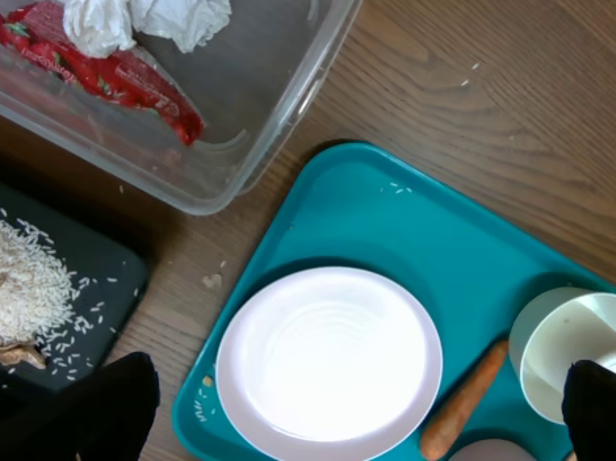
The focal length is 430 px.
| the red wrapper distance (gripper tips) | 10 inches |
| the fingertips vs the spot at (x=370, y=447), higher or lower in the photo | Higher |
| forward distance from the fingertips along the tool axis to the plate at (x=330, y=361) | 8 inches |
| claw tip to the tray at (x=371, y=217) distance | 10 inches |
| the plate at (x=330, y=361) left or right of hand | Left |
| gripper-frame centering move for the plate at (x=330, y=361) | 1 inch to the left, 8 inches down |
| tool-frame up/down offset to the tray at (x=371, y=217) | 3 inches down |
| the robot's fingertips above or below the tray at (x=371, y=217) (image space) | Below |
